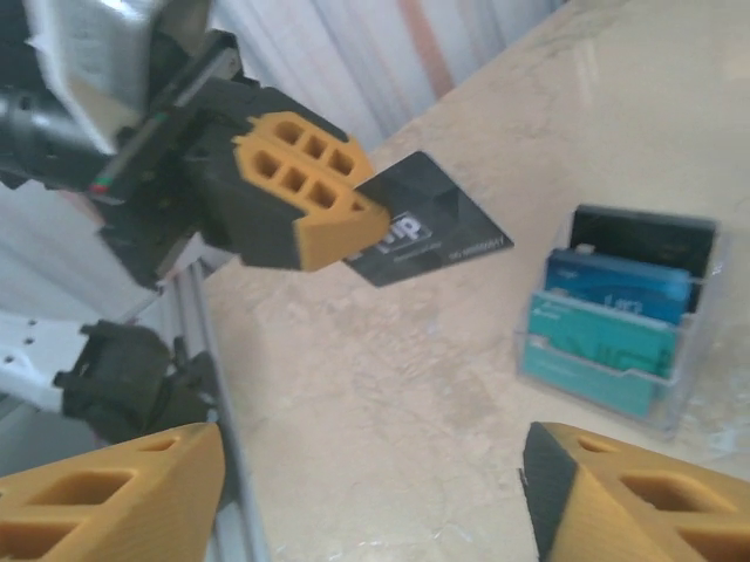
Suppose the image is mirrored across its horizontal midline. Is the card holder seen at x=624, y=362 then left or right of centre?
right
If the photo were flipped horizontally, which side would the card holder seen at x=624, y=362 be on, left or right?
left
